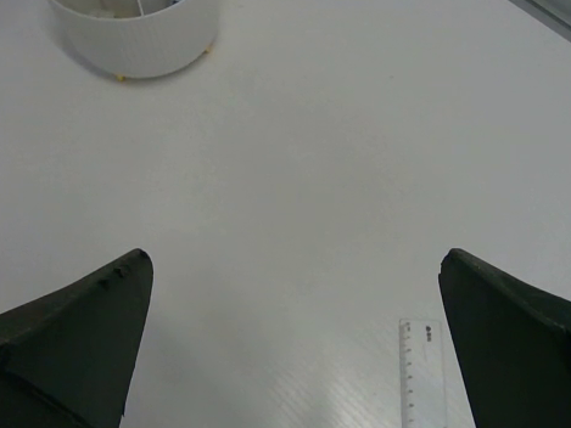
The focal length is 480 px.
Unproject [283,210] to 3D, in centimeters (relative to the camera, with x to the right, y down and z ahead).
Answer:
(-0.2, -0.3, 41.4)

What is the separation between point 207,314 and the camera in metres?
0.38

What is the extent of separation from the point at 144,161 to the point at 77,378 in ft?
1.13

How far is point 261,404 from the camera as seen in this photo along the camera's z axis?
35.6cm

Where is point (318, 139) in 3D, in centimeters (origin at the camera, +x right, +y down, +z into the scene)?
(3.1, -7.0, 44.1)

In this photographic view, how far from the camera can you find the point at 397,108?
45.7 centimetres

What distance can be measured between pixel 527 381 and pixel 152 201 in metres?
0.36

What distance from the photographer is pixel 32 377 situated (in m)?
0.09

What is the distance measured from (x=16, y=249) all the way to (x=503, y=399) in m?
0.39

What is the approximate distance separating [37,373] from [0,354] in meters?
0.01

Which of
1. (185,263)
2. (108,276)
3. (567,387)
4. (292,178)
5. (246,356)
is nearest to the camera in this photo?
(567,387)

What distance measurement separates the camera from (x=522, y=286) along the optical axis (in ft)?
0.35

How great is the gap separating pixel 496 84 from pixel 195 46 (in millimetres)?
302

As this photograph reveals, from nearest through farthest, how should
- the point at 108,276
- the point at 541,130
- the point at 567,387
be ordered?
1. the point at 567,387
2. the point at 108,276
3. the point at 541,130

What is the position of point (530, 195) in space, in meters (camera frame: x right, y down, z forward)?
(0.223, -0.017, 0.427)

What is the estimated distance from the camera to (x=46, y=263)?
15.34 inches

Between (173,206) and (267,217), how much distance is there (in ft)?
0.26

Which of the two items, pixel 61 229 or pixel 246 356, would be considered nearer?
pixel 246 356

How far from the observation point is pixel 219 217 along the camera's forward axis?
16.12 inches

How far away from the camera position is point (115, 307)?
0.12 meters

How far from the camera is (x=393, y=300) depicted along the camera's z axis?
0.39 metres

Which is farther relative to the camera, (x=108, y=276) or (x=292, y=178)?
(x=292, y=178)
